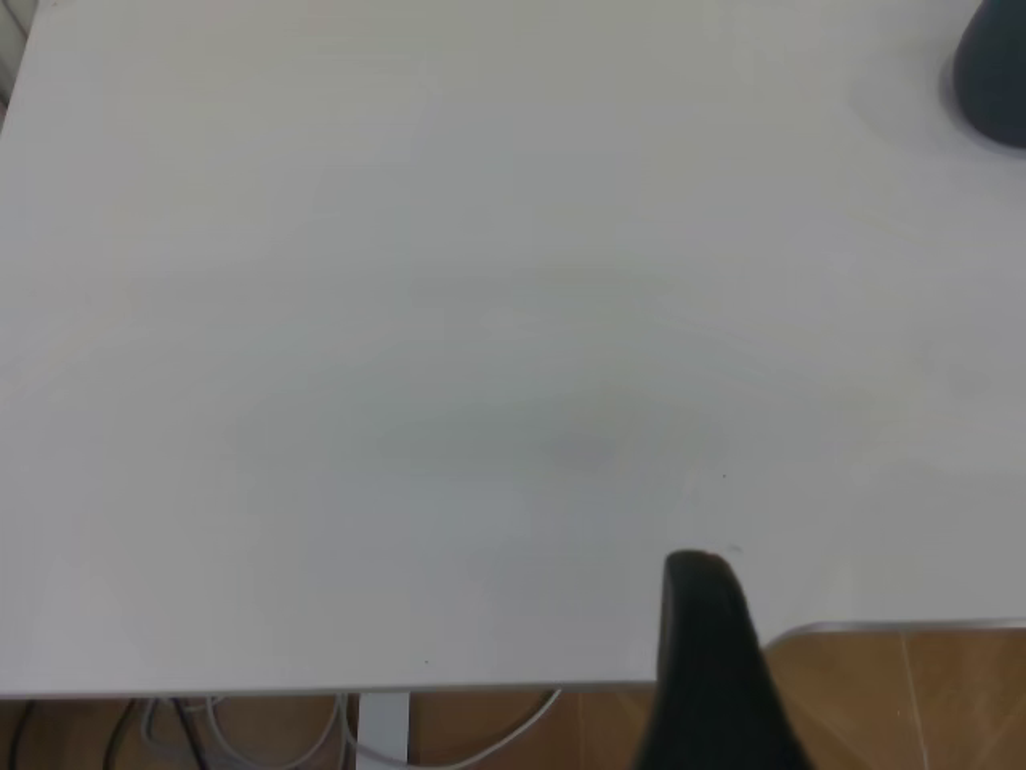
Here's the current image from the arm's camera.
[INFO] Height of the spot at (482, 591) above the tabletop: 0.0 centimetres.
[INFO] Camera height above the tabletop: 45.7 centimetres.
